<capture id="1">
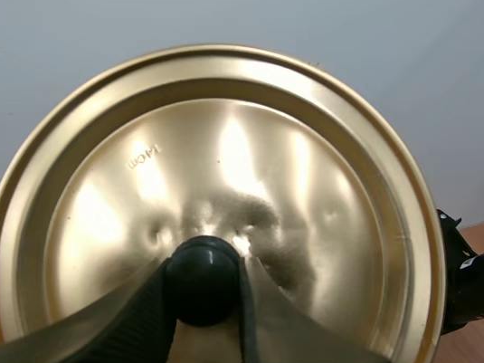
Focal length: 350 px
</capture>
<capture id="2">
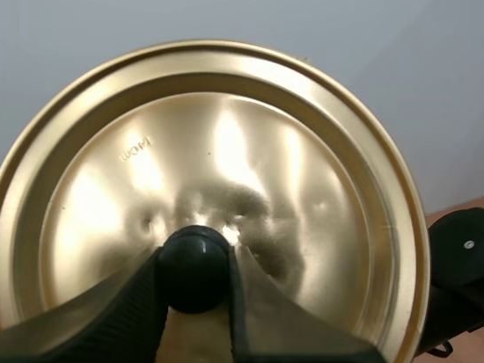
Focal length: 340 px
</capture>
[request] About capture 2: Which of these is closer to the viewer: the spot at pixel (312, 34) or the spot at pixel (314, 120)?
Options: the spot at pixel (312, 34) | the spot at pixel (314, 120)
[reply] the spot at pixel (314, 120)
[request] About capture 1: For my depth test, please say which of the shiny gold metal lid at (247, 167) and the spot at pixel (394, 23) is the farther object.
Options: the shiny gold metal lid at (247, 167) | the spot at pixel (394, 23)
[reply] the spot at pixel (394, 23)
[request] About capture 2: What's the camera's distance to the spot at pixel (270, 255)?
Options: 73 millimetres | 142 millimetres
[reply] 142 millimetres
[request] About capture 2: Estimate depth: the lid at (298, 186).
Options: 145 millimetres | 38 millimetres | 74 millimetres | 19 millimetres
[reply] 145 millimetres
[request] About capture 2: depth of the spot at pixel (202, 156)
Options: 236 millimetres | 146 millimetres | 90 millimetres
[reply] 146 millimetres
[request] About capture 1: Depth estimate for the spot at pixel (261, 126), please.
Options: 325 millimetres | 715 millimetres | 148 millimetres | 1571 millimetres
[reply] 148 millimetres
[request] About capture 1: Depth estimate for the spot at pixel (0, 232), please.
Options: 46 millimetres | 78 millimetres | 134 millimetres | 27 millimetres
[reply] 134 millimetres
